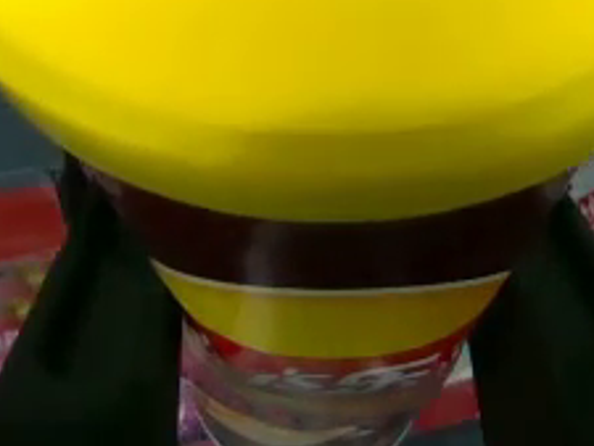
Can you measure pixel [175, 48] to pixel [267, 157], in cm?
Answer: roughly 0.8 cm
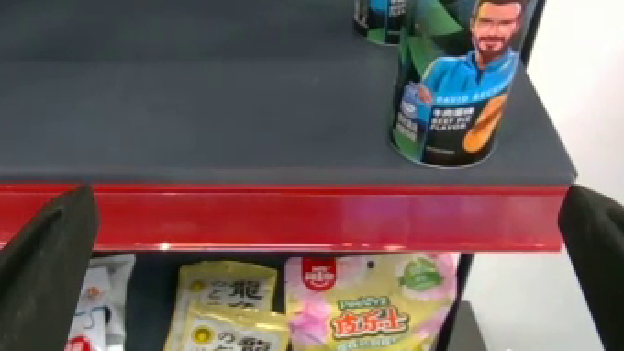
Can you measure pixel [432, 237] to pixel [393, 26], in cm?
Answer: roughly 18.2 cm
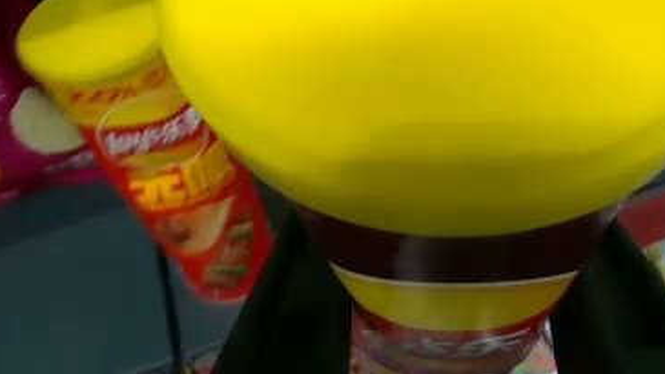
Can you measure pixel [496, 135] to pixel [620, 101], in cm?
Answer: roughly 1.1 cm
